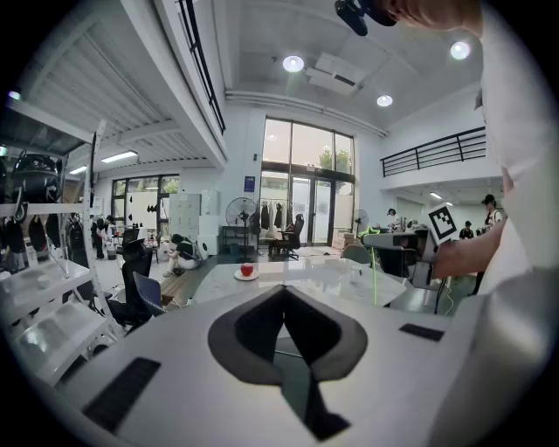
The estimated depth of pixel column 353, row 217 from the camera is 4.7 meters.
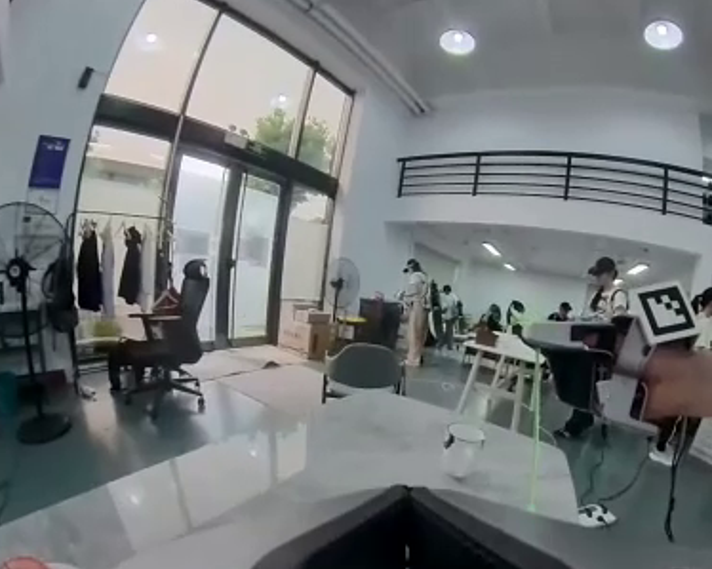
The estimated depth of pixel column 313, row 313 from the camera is 3.9 meters.
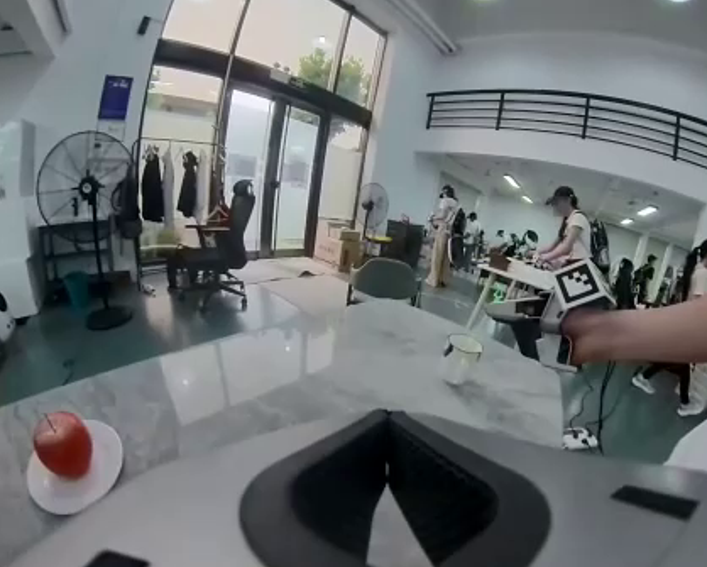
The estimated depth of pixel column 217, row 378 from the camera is 0.4 meters.
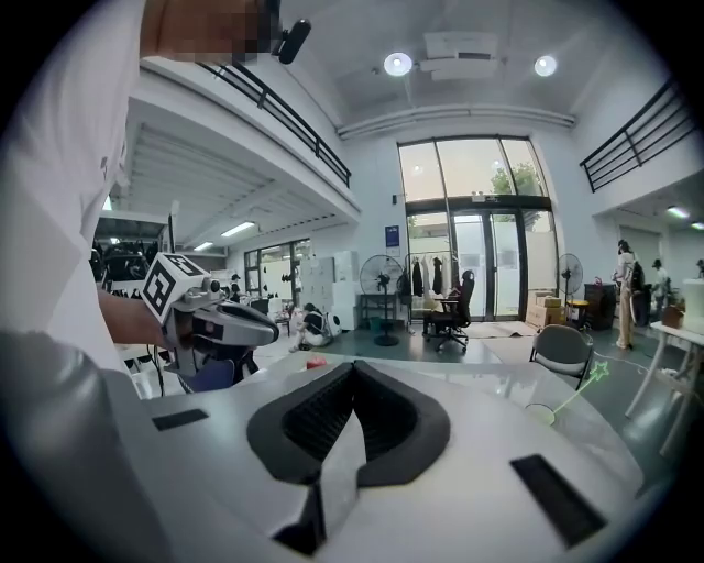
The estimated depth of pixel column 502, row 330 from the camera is 2.4 meters.
